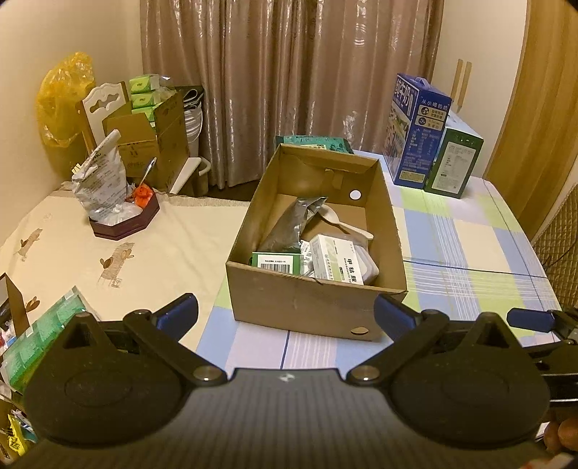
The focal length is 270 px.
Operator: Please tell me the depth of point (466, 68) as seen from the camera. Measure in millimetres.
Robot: 812 millimetres
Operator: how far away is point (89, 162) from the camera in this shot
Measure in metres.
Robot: 0.759 metres
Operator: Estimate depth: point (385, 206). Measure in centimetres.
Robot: 43.8 centimetres
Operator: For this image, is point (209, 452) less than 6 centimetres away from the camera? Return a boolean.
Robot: true
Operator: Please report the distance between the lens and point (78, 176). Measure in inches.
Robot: 28.9 inches
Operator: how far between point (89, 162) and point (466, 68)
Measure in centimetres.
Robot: 156.3 centimetres
